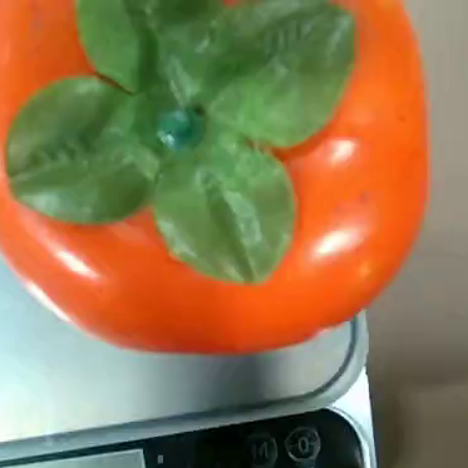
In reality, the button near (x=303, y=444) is 12mm wide.
